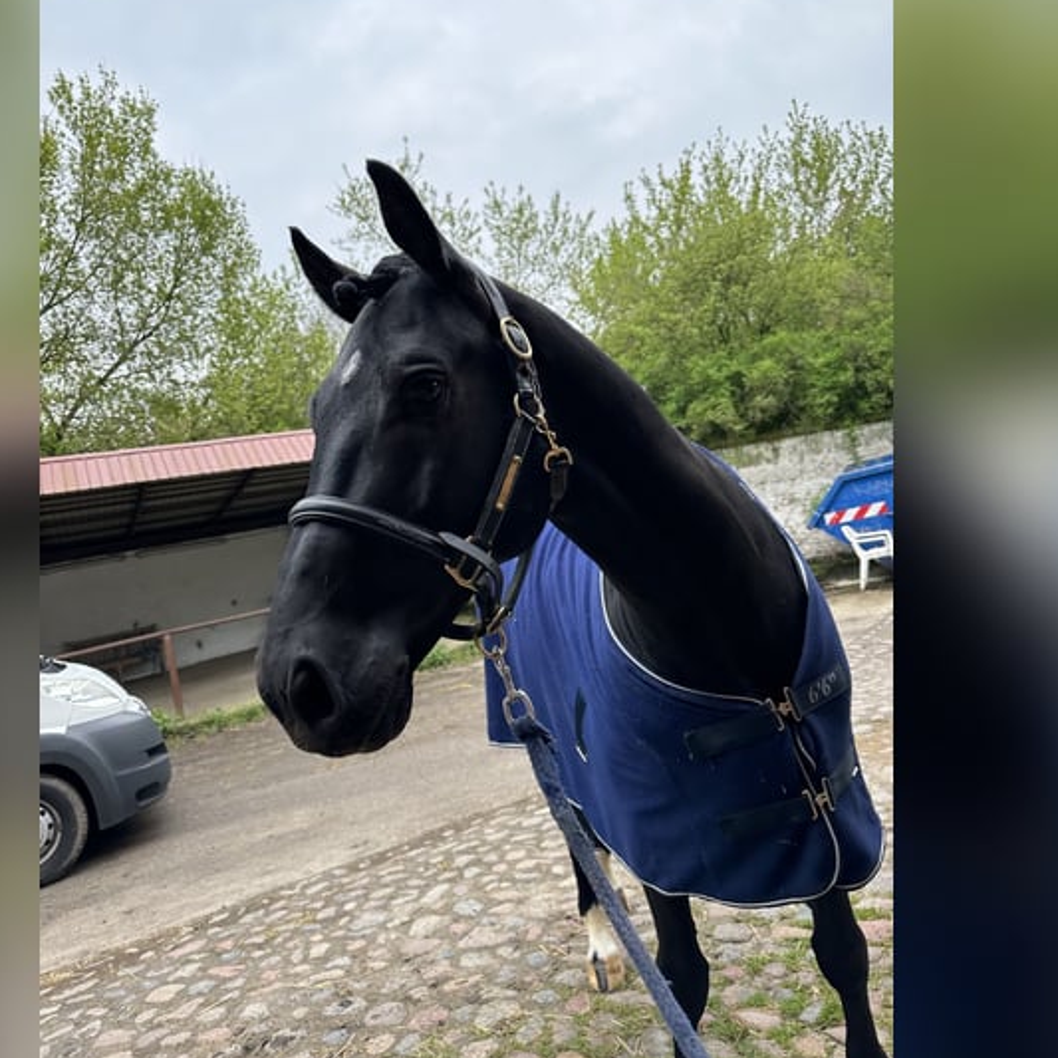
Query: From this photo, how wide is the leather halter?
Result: 0.36 m.
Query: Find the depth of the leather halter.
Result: 1.36 m.
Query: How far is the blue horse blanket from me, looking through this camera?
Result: 1.61 m.
